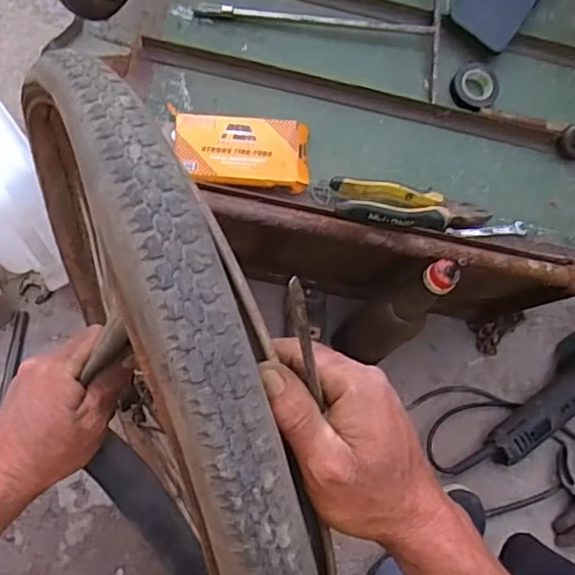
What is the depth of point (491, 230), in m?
0.677
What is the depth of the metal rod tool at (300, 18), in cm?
68.3
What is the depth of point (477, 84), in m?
0.699
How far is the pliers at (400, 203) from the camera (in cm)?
65.0
